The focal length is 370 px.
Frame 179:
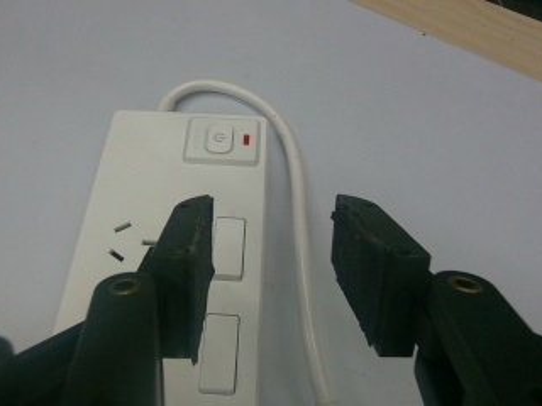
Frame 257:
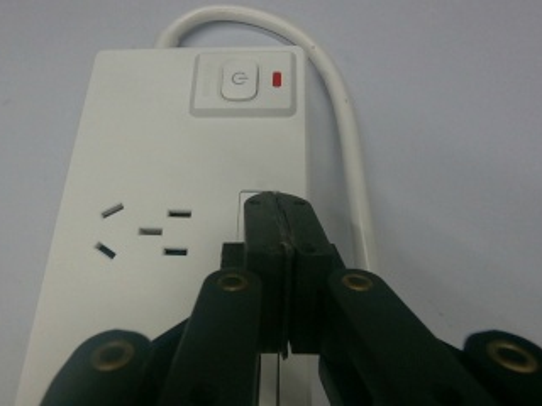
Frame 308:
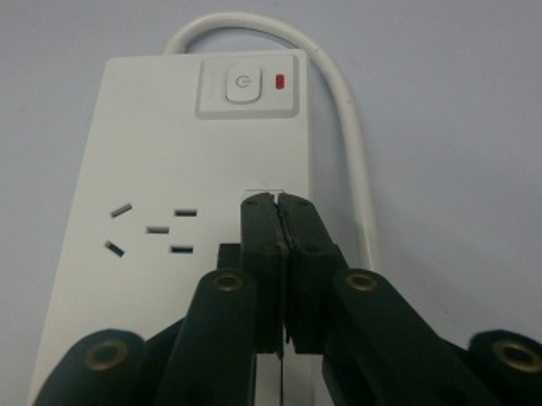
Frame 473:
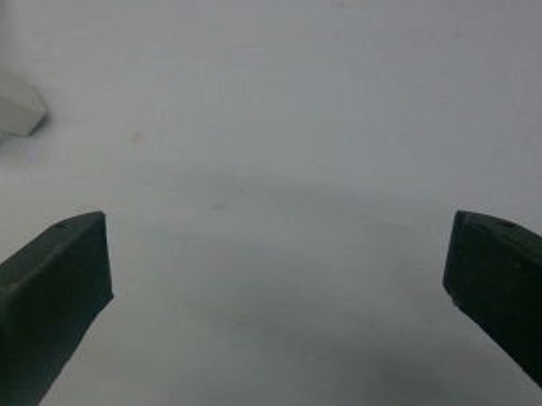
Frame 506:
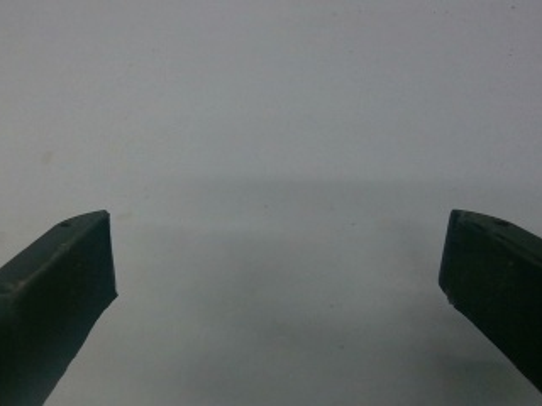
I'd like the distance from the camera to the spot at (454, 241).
3.6 inches.

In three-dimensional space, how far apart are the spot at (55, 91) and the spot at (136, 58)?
1.9 inches.

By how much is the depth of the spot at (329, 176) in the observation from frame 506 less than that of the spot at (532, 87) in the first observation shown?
4.3 inches.

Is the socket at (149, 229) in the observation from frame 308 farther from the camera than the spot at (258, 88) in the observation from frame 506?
No.

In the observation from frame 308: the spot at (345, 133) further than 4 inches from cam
Yes.

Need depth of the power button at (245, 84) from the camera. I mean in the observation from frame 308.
5.4 inches.

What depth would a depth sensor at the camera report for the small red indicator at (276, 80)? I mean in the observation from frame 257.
5.3 inches.

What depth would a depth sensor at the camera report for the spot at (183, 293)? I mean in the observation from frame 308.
4.5 inches.

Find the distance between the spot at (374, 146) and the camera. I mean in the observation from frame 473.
6.4 inches.

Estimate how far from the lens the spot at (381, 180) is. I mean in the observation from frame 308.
5.9 inches.

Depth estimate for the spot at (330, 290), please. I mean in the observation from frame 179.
7.2 inches.

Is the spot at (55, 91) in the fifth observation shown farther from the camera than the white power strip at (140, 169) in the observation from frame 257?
Yes.

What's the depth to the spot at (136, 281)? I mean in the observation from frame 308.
4.6 inches.

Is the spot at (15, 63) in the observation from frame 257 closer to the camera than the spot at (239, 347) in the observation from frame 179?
No.

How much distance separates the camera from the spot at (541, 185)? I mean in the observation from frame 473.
5.9 inches.

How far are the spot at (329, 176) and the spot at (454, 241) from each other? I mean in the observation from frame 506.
2.3 inches.

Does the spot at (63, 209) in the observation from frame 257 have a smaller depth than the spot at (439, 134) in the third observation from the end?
Yes.

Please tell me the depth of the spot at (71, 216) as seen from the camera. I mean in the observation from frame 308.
4.9 inches.

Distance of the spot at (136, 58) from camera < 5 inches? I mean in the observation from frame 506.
No.

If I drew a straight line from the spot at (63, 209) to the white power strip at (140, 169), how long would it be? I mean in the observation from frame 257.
1.2 inches.

